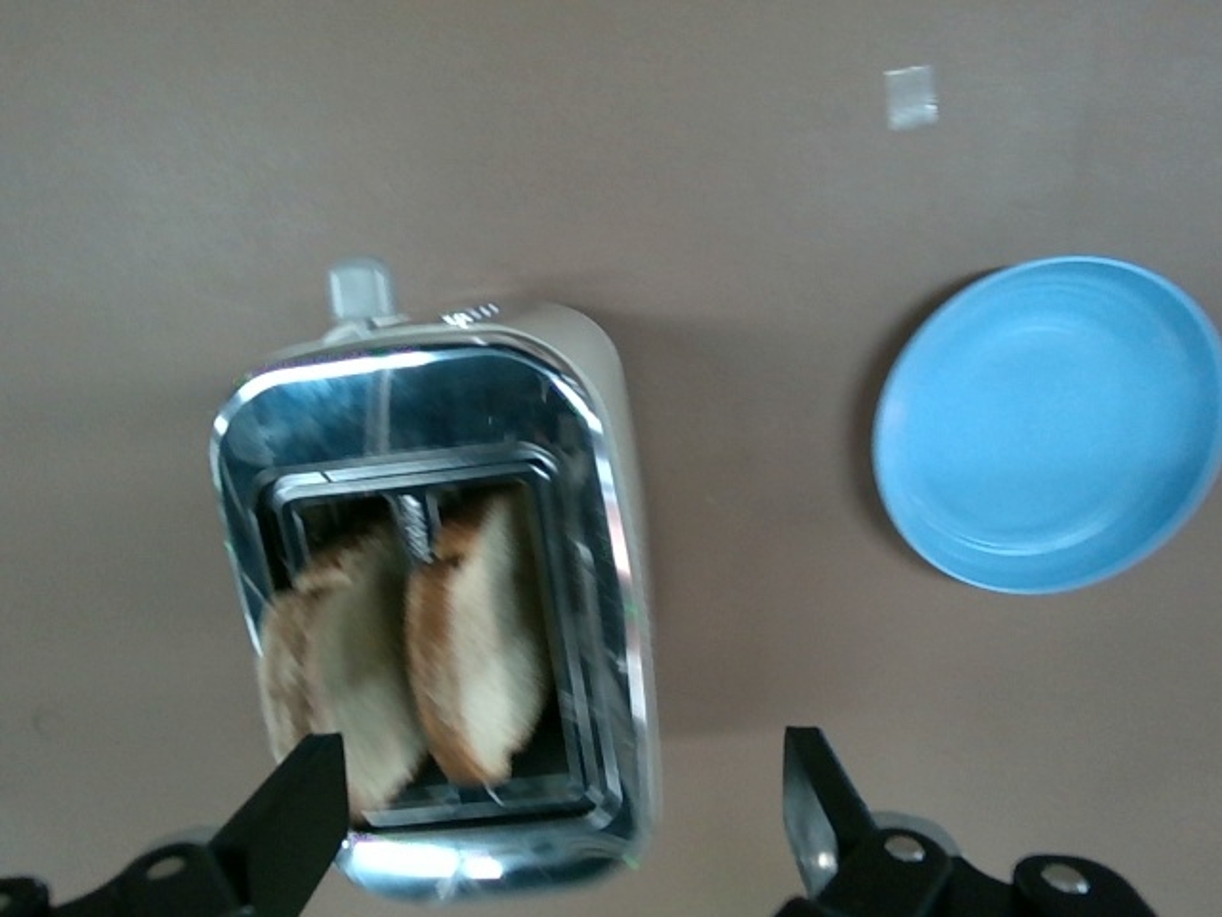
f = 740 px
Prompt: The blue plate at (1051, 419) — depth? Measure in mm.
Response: The depth of the blue plate at (1051, 419) is 435 millimeters.

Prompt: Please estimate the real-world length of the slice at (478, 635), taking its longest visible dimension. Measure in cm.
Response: Based on the photo, the length of the slice at (478, 635) is estimated at 10.2 centimeters.

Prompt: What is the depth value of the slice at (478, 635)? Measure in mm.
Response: Relative to the camera, the slice at (478, 635) sits at a depth of 264 millimeters.

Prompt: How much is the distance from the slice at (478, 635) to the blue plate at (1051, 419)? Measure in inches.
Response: The Euclidean distance from the slice at (478, 635) to the blue plate at (1051, 419) measures 14.2 inches.

